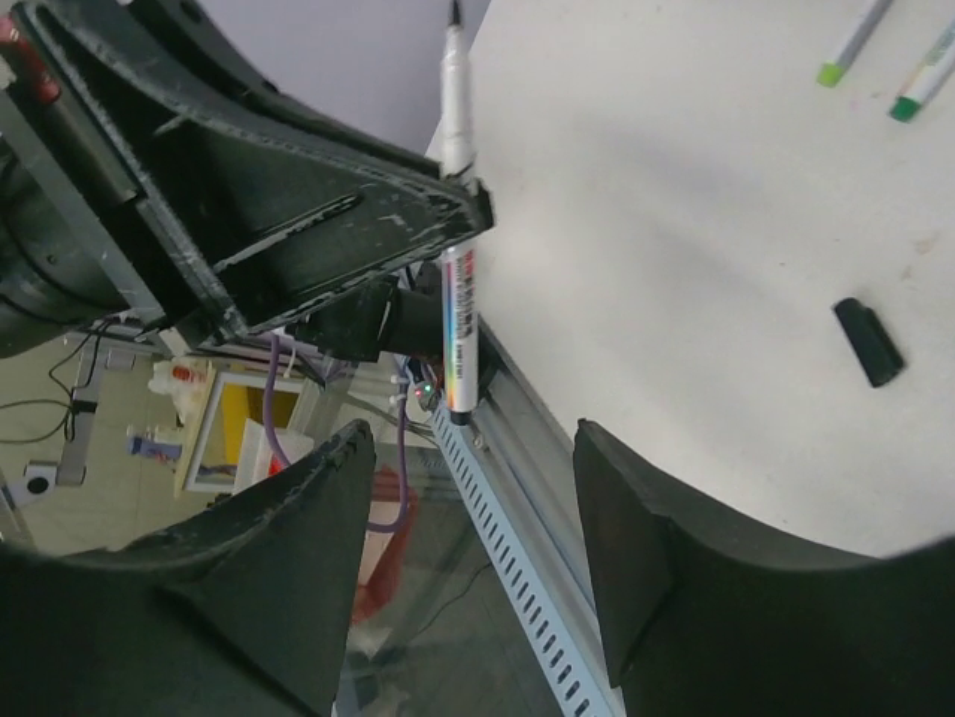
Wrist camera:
In the camera image, which one lacks the other on its right side: the white pen at (455,66) or the white marker at (930,75)? The white marker
Suppose the robot picks up the white pen at (455,66), then the white marker at (930,75). Which way does its hand move between the picks, left or right? Right
